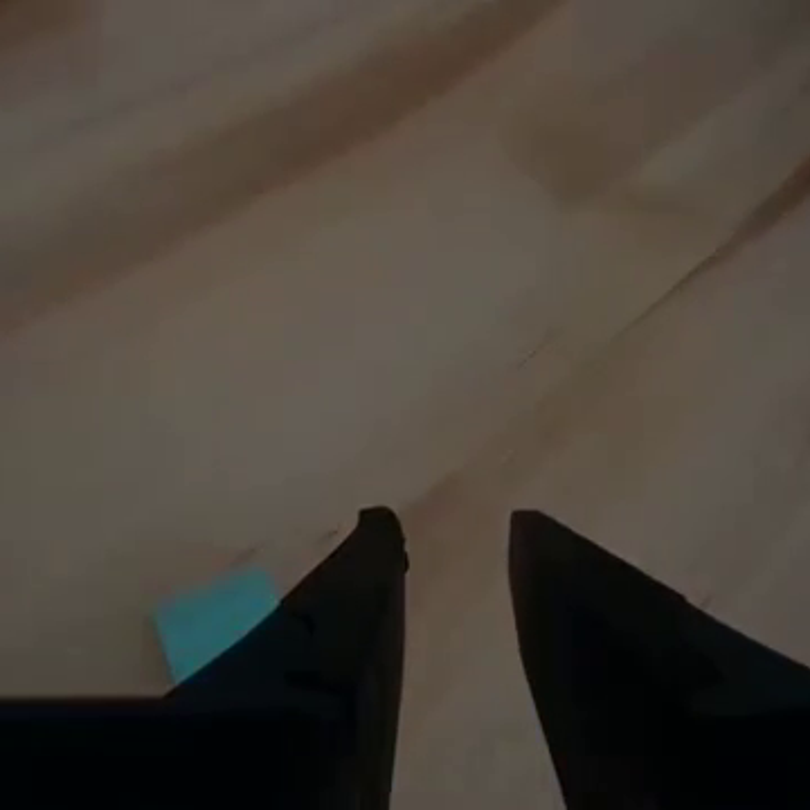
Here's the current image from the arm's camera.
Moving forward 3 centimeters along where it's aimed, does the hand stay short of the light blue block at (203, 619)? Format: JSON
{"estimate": true}
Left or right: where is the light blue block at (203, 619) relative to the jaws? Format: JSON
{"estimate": "left"}
